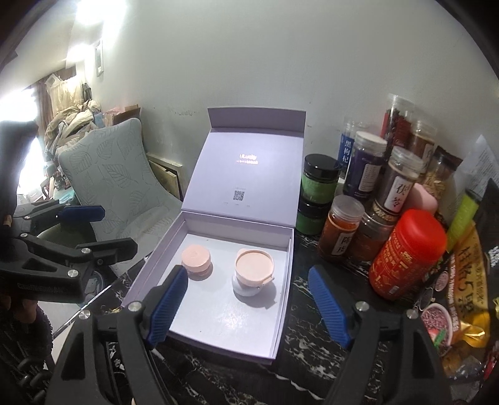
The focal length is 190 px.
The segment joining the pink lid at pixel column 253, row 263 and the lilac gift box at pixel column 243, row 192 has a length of 14.7 cm.
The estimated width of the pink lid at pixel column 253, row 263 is 5.6 cm.
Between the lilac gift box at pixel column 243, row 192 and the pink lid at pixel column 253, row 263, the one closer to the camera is the pink lid.
